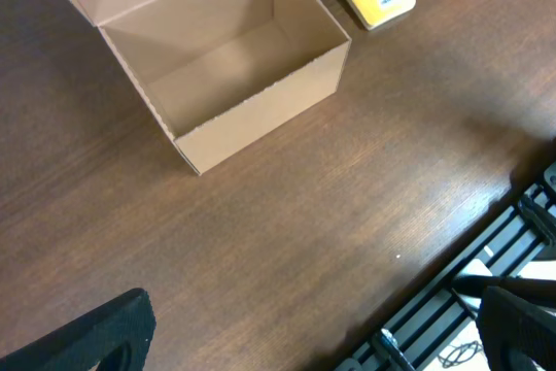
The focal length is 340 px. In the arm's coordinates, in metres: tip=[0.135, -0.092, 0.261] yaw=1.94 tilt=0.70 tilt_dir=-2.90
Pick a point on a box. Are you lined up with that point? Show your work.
Box: pixel (231, 62)
Where the gripper would land, going straight down: (290, 276)
Gap right in the image ≈ -0.080 m
Gap up in the image ≈ 0.255 m
Image right, in the arm's axes = (cos(yaw), sin(yaw)) = (cos(1.94), sin(1.94)) = (-0.361, 0.933)
Image up, in the arm's axes = (-sin(yaw), cos(yaw)) = (-0.933, -0.361)
Move = gap right × image right + gap up × image up = -0.080 × (-0.361, 0.933) + 0.255 × (-0.933, -0.361) = (-0.209, -0.167) m
Goal = tip + move = (0.135, -0.092) + (-0.209, -0.167) = (-0.074, -0.259) m
Length of the move = √((-0.209)² + (-0.167)²) = 0.268 m
Lined up (within 0.02 m)? 0.268 ≥ 0.02, so no
